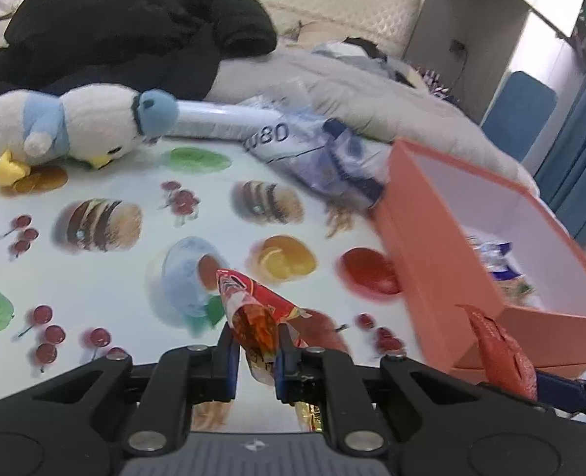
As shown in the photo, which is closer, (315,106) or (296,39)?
(315,106)

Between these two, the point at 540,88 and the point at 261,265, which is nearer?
the point at 261,265

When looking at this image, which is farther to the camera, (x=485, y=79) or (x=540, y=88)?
(x=485, y=79)

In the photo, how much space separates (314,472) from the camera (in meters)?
0.05

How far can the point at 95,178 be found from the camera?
0.42 meters

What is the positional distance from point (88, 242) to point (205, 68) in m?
0.47

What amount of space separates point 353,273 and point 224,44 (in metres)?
0.56

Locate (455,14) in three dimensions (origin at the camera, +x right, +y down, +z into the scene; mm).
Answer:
(1025, -1348, 1773)

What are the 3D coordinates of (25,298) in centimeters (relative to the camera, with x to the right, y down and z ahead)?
(-23.3, 5.3, 25.7)

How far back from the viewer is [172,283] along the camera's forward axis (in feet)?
1.10

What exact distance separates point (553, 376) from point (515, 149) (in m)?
1.83

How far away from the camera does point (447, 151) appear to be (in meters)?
0.86

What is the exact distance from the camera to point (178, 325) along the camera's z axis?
0.30m

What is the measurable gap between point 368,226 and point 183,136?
12.76 inches

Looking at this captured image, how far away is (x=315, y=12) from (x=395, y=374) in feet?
6.66

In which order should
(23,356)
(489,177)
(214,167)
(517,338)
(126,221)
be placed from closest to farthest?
(23,356) < (517,338) < (126,221) < (214,167) < (489,177)

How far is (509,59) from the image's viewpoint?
1.58 metres

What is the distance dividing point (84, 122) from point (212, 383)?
40.3cm

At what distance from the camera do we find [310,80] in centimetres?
76.8

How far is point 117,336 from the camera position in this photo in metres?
0.27

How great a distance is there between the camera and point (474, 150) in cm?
88.1

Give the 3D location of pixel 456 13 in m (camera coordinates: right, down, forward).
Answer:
(1.032, -1.357, 1.767)

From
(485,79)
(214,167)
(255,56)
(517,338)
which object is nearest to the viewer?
(517,338)
